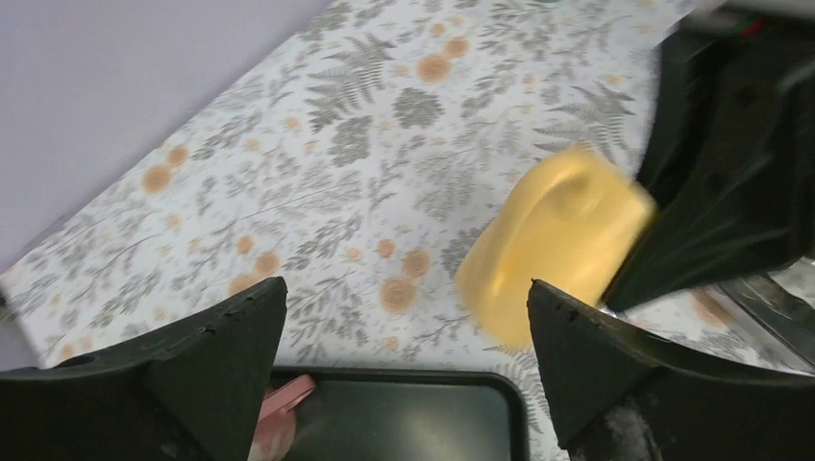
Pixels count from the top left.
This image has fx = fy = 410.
Tell me whether the black plastic tray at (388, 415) is left or right of the end effector. Return JSON. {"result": "left"}
What is the remaining forward travel for the fingers to reach the black plastic tray? (Unit: mm) Return JSON. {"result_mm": 50}
Checking alignment with the floral mug: does the arm go left or right? Return JSON. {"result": "left"}
Robot, how far forward along the tool axis is the floral mug from your fingertips? (Unit: mm) Return JSON. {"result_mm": 17}
